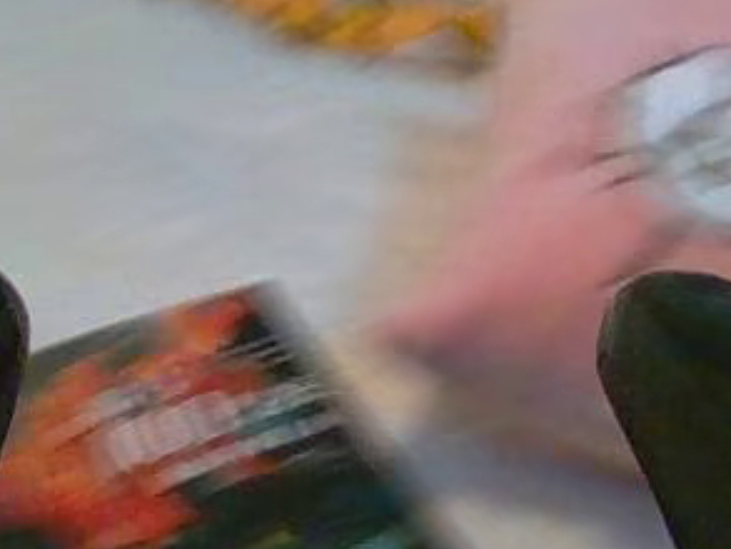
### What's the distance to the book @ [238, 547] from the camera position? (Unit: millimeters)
312 mm.

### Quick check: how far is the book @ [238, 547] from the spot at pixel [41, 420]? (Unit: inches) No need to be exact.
I get 4 in.

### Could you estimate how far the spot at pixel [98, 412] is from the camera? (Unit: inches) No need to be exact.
It's about 14 in away.

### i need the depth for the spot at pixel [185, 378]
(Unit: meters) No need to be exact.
The camera is 0.38 m from the spot at pixel [185, 378].

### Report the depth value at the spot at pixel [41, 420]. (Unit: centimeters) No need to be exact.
I'd estimate 36 cm.

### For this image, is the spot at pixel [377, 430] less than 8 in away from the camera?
nope

